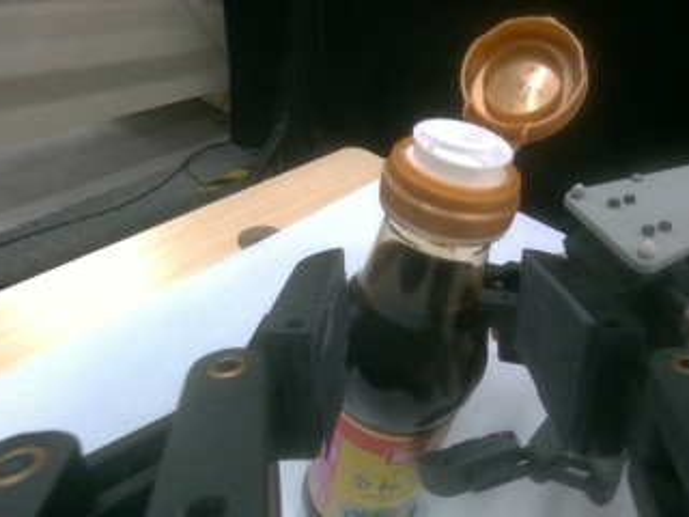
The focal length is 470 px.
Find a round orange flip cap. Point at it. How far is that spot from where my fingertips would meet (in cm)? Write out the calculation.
Where the fingertips would meet: at (430, 285), depth ~ 11.2 cm
Round orange flip cap: at (526, 67), depth ~ 14.9 cm
Forward = object depth - fingertip depth = 14.9 - 11.2 = 3.7 cm
Right of the fingertips ~ 3.5 cm
Down from the fingertips ~ -6.8 cm
Distance = sqrt(forward**2 + right**2 + down**2) = sqrt(3.7**2 + 3.5**2 + (-6.8)**2) = 8.5 cm
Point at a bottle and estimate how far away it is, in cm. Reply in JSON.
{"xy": [448, 177], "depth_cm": 12.2}
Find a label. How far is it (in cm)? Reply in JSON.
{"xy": [362, 479], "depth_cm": 19.7}
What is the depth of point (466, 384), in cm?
16.9
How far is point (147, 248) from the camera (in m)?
0.437
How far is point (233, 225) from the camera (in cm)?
48.6
